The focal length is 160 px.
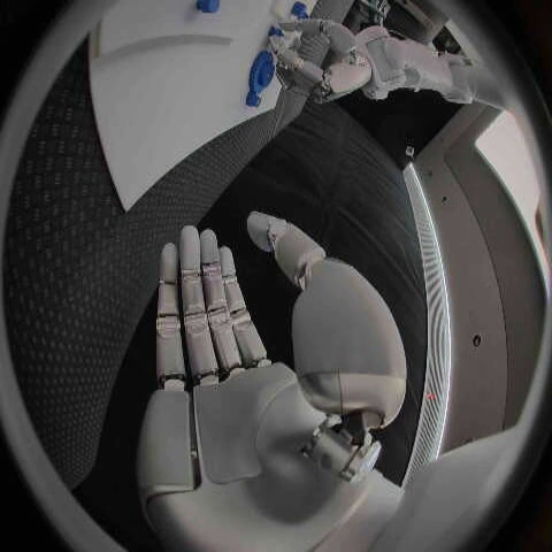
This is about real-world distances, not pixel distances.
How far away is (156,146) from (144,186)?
0.036 m

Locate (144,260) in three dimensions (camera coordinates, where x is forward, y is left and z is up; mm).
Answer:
(176, 179, 17)

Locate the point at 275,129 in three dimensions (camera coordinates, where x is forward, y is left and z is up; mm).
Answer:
(428, -13, 385)

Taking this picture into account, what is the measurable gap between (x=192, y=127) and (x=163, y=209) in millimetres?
95

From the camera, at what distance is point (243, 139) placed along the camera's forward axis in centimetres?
28.6

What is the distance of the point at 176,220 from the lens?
21.7 centimetres

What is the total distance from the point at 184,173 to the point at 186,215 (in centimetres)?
7.4

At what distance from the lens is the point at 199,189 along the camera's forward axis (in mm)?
237

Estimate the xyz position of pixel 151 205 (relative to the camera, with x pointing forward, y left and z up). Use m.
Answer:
(0.148, 0.146, 0.068)

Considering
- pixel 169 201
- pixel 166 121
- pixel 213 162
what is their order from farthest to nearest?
pixel 213 162 → pixel 169 201 → pixel 166 121

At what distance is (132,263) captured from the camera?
15.5 centimetres

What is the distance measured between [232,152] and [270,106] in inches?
5.69

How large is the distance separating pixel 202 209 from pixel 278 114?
34.0 centimetres

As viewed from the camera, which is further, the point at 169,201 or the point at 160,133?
the point at 169,201

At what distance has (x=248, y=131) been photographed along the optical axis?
0.288 m

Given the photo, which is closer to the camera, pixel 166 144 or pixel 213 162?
pixel 166 144

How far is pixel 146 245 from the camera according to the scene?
0.558ft

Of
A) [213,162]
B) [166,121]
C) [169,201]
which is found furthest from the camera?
[213,162]

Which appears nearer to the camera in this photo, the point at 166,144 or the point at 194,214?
the point at 166,144

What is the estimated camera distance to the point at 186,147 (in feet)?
0.493

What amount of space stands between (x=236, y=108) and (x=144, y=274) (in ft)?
0.818

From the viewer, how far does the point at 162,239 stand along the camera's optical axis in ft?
0.664

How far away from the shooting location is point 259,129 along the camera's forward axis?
1.068 ft
